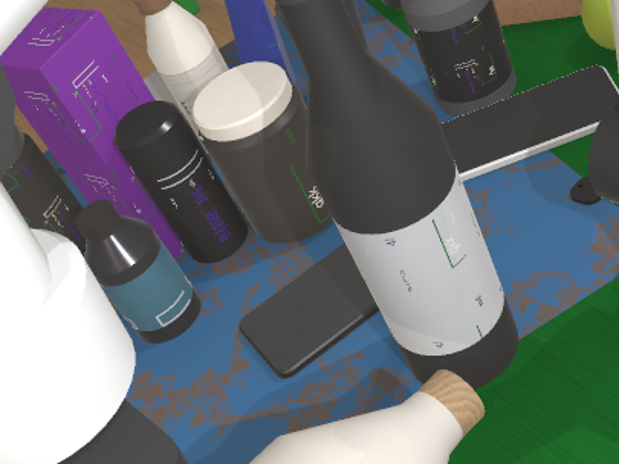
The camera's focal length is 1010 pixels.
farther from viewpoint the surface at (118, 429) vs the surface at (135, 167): The surface at (135, 167).
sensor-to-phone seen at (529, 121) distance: 79.1 centimeters.
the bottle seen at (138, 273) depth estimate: 73.9 centimeters.
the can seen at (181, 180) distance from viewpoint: 76.8 centimeters.
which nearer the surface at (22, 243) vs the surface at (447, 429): The surface at (22, 243).
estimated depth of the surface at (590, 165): 54.4 centimeters.
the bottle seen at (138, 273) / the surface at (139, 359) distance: 8.0 centimeters.
